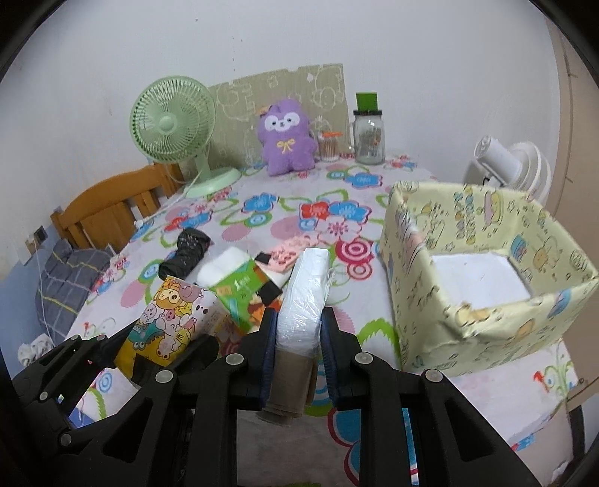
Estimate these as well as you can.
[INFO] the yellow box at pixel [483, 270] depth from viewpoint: 0.206 m.
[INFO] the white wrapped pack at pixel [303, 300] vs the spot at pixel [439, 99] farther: The spot at pixel [439, 99].
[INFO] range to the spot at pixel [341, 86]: 0.509 m.
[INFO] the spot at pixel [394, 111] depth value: 0.541 m.
